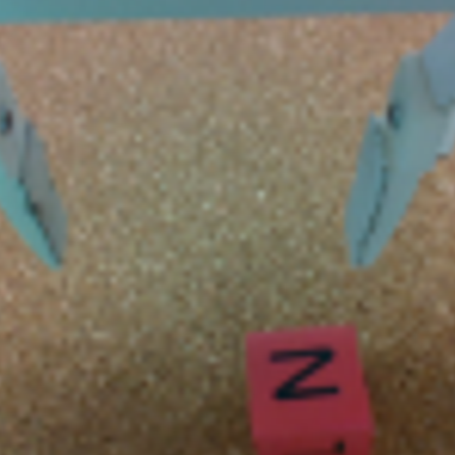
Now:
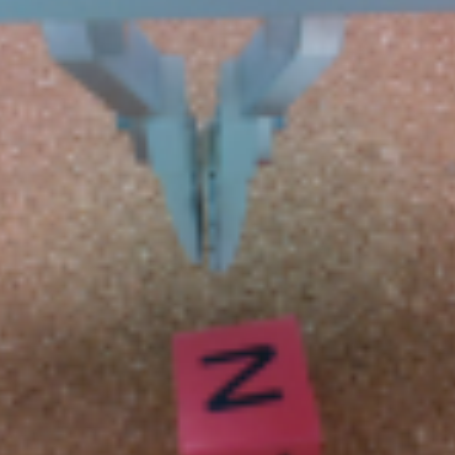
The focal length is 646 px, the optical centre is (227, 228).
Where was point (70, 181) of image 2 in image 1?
[156, 197]
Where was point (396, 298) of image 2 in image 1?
[446, 316]
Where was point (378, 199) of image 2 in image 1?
[433, 225]
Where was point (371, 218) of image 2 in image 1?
[427, 243]
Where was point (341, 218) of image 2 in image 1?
[398, 241]
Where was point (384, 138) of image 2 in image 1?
[442, 169]
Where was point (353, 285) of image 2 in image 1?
[407, 302]
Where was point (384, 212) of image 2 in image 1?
[439, 237]
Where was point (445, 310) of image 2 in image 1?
out of view
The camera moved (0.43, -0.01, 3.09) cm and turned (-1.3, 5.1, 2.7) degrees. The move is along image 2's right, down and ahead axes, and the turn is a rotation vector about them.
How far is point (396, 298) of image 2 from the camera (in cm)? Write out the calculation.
Same point in image 1: (446, 316)
Lens distortion: small
Without the rotation = (446, 316) rotated by (1.3, -5.1, -2.7) degrees = (387, 290)
Parallax in x = 387 − 396 = -9 px, too small to triangulate
Depth ≈ 21.7 cm
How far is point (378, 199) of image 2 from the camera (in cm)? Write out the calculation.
Same point in image 1: (433, 225)
Lens distortion: small
Without the rotation = (433, 225) rotated by (1.3, -5.1, -2.7) degrees = (371, 202)
Parallax in x = 371 − 378 = -7 px, too small to triangulate
Depth ≈ 24.1 cm
